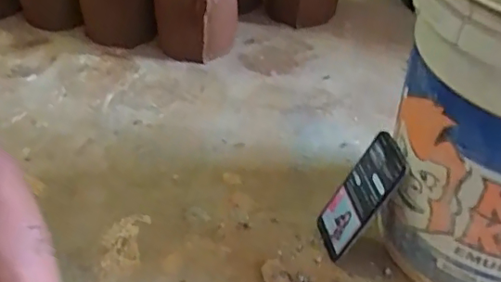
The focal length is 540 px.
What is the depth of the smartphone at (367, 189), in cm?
64.8
